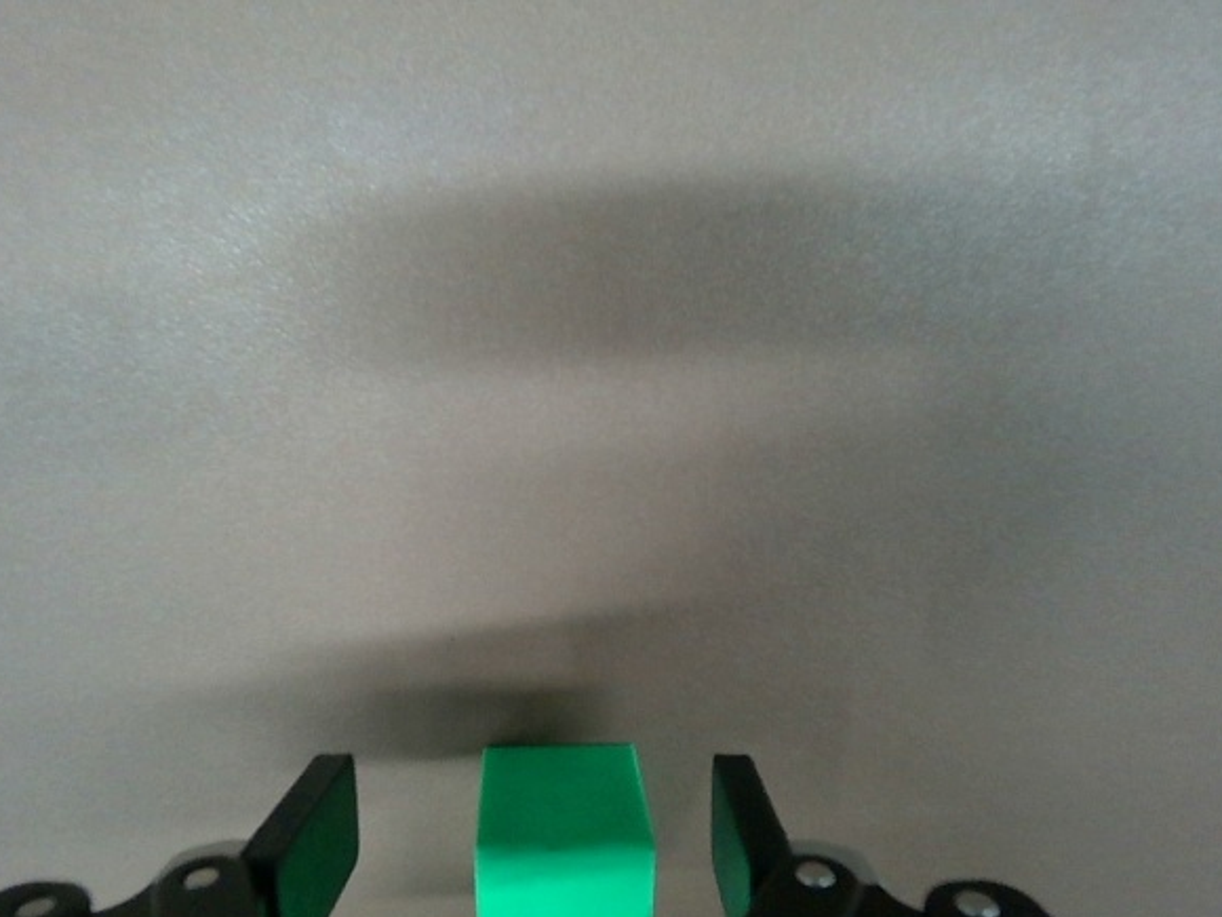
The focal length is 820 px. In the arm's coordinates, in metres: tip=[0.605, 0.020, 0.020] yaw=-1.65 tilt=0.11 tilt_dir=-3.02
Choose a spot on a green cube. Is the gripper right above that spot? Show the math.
Green cube: pixel (567, 865)
Going straight down, the gripper lands at: (531, 823)
Gap right in the image ≈ 0.007 m
Gap up in the image ≈ 0.003 m
Image right, in the arm's axes = (cos(yaw), sin(yaw)) = (cos(-1.65), sin(-1.65)) = (-0.079, -0.997)
Image up, in the arm's axes = (-sin(yaw), cos(yaw)) = (0.997, -0.079)
Move = gap right × image right + gap up × image up = 0.007 × (-0.079, -0.997) + 0.003 × (0.997, -0.079) = (0.002, -0.007) m
Target = tip + move = (0.605, 0.020) + (0.002, -0.007) = (0.607, 0.013) m
Distance to move = √(0.002² + (-0.007)²) = 0.007 m
Lined up (within 0.02 m)? 0.007 < 0.02, so yes
